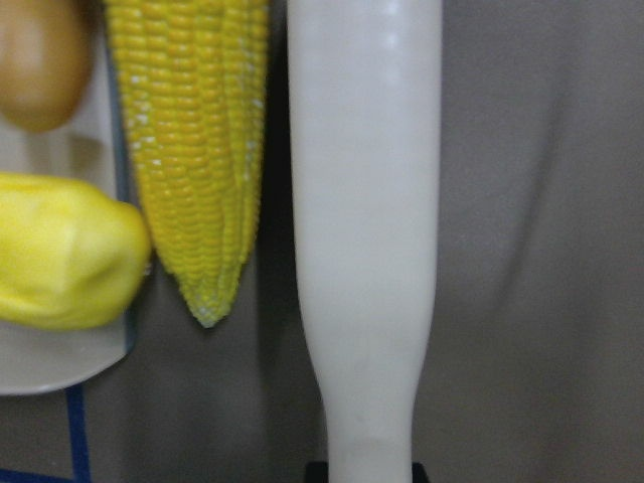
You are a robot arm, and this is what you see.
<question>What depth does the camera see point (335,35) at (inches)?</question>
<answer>3.6 inches</answer>
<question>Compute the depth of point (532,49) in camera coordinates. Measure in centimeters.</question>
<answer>17.9 centimeters</answer>
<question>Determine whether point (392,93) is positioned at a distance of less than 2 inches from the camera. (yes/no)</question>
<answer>no</answer>
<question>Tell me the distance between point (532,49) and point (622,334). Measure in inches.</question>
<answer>5.2 inches</answer>
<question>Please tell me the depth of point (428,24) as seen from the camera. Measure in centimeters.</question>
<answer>9.3 centimeters</answer>
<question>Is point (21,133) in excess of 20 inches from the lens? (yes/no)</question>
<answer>no</answer>
